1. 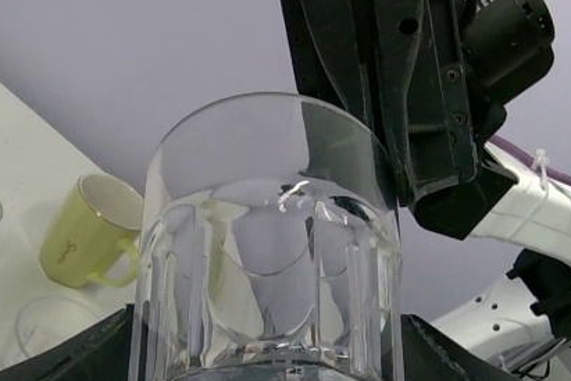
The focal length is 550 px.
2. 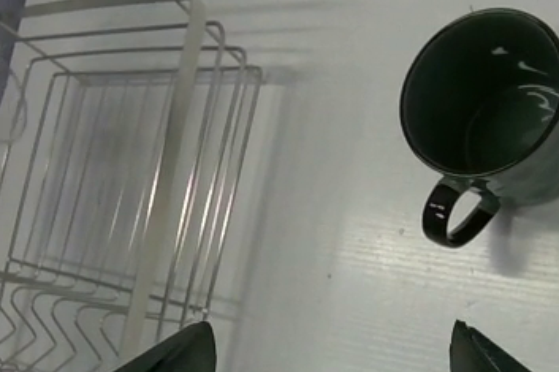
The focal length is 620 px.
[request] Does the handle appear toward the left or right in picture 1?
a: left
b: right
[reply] a
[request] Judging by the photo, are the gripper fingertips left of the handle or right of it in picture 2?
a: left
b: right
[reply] a
